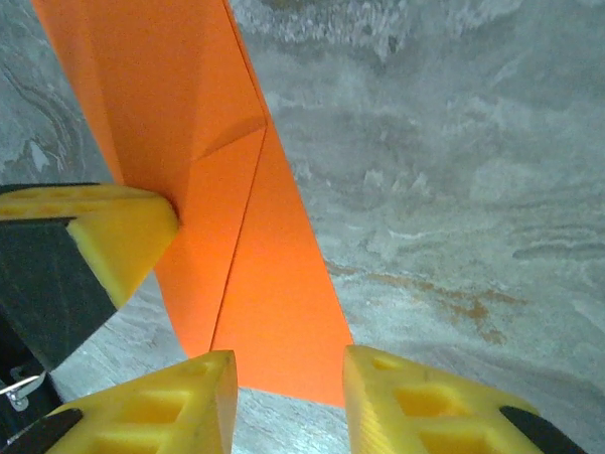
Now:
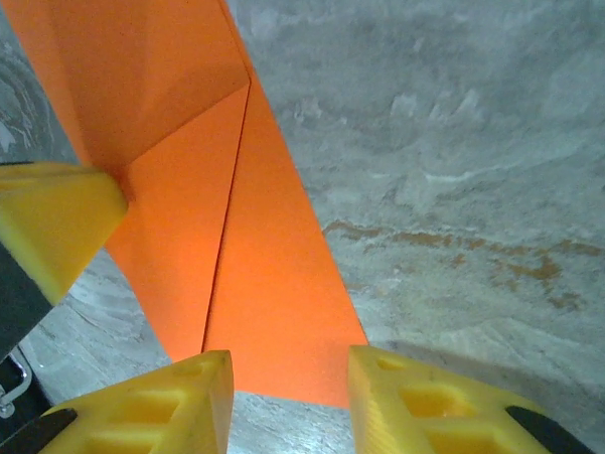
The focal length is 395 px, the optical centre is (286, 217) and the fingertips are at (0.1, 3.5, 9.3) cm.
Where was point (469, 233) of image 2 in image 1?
[422, 278]
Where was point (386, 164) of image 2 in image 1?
[360, 220]
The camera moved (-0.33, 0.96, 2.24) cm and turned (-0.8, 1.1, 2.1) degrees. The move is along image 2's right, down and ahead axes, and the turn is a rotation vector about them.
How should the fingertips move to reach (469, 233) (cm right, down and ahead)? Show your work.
Same point in image 1: (422, 278)
Lens distortion: small
With the camera's turn undone = (422, 278) rotated by (0.8, -1.1, -2.1) degrees = (415, 267)
Disparity in x = 415 - 469 = -54 px
Pixels from centre = 415 - 286 = 129 px
Depth = (focal length × move right - pixels from centre × move ahead) / disparity = (395 × (-0.33) - 129 × 2.24) / (-54) = (-130.35 - 288.96) / (-54) = -419.31 / (-54) = 7.8 cm
Right of the camera = (x - centre x) × depth / focal length = (469 - 286) × 7.8 / 395 = 3.6 cm
Down from the camera = (y - centre y) × depth / focal length = (233 - 217) × 7.8 / 395 = 0.3 cm
From the fingertips = (right, down, depth) - fingertips = (3.6, 0.3, 7.8) - (0.1, 3.5, 9.3) = (3.5, -3.2, -1.5) cm
If I closed now, would that point be between the fingertips? no
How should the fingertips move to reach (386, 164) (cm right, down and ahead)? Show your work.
Same point in image 1: (360, 220)
Lens distortion: small
With the camera's turn undone = (360, 220) rotated by (0.8, -1.1, -2.1) degrees = (352, 212)
Disparity in y = 212 - 164 = 48 px
Pixels from centre = 212 - 217 = -5 px
Depth = (focal length × move down - pixels from centre × move ahead) / disparity = (395 × 0.96 - (-5) × 2.24) / 48 = (379.2 - (-11.2)) / 48 = 390.4 / 48 = 8.1 cm
Right of the camera = (x - centre x) × depth / focal length = (386 - 286) × 8.1 / 395 = 2.1 cm
Down from the camera = (y - centre y) × depth / focal length = (164 - 217) × 8.1 / 395 = -1.1 cm
From the fingertips = (right, down, depth) - fingertips = (2.1, -1.1, 8.1) - (0.1, 3.5, 9.3) = (2.0, -4.6, -1.2) cm
If I closed now, would that point be between the fingertips? no
